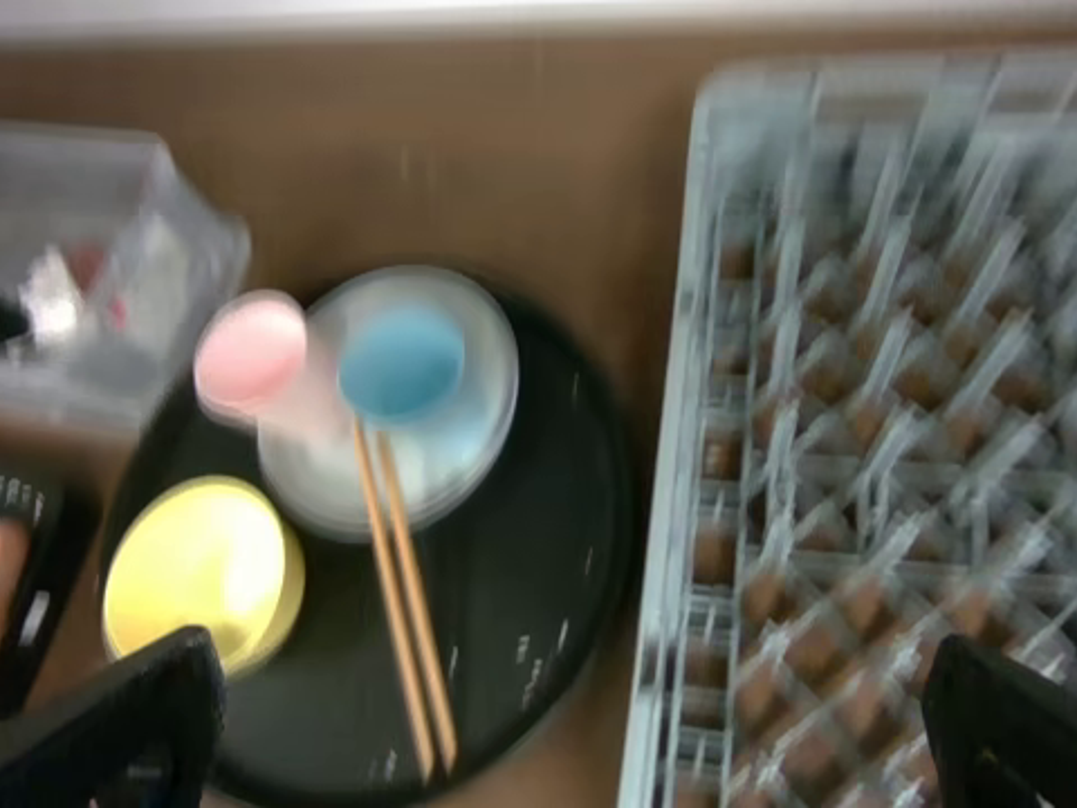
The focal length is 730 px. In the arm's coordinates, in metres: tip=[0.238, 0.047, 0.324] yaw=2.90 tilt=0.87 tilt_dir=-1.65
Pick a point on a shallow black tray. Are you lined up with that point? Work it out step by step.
Shallow black tray: pixel (528, 551)
Spot straight below the gripper: (681, 718)
Error right in the picture ≈ -0.088 m
Error up in the picture ≈ 0.095 m
Picture right, in the arm's axes = (cos(yaw), sin(yaw)) = (cos(2.90), sin(2.90)) = (-0.971, 0.239)
Picture up, in the arm's axes = (-sin(yaw), cos(yaw)) = (-0.239, -0.971)
Move = error right × picture right + error up × picture up = -0.088 × (-0.971, 0.239) + 0.095 × (-0.239, -0.971) = (0.063, -0.113) m
Goal = tip + move = (0.238, 0.047) + (0.063, -0.113) = (0.301, -0.066) m
Length of the move = √(0.063² + (-0.113)²) = 0.129 m
Lined up (within 0.02 m)? 0.129 ≥ 0.02, so no
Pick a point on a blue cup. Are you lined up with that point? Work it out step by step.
Blue cup: pixel (402, 355)
Spot straight below the gripper: (681, 718)
Error right in the picture ≈ -0.156 m
Error up in the picture ≈ 0.204 m
Picture right, in the arm's axes = (cos(yaw), sin(yaw)) = (cos(2.90), sin(2.90)) = (-0.971, 0.239)
Picture up, in the arm's axes = (-sin(yaw), cos(yaw)) = (-0.239, -0.971)
Move = error right × picture right + error up × picture up = -0.156 × (-0.971, 0.239) + 0.204 × (-0.239, -0.971) = (0.103, -0.235) m
Goal = tip + move = (0.238, 0.047) + (0.103, -0.235) = (0.341, -0.188) m
Length of the move = √(0.103² + (-0.235)²) = 0.257 m
Lined up (within 0.02 m)? 0.257 ≥ 0.02, so no
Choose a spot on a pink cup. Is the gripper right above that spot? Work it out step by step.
Pink cup: pixel (263, 371)
Spot straight below the gripper: (681, 718)
Error right in the picture ≈ -0.241 m
Error up in the picture ≈ 0.194 m
Picture right, in the arm's axes = (cos(yaw), sin(yaw)) = (cos(2.90), sin(2.90)) = (-0.971, 0.239)
Picture up, in the arm's axes = (-sin(yaw), cos(yaw)) = (-0.239, -0.971)
Move = error right × picture right + error up × picture up = -0.241 × (-0.971, 0.239) + 0.194 × (-0.239, -0.971) = (0.188, -0.246) m
Goal = tip + move = (0.238, 0.047) + (0.188, -0.246) = (0.426, -0.199) m
Length of the move = √(0.188² + (-0.246)²) = 0.310 m
Lined up (within 0.02 m)? 0.310 ≥ 0.02, so no
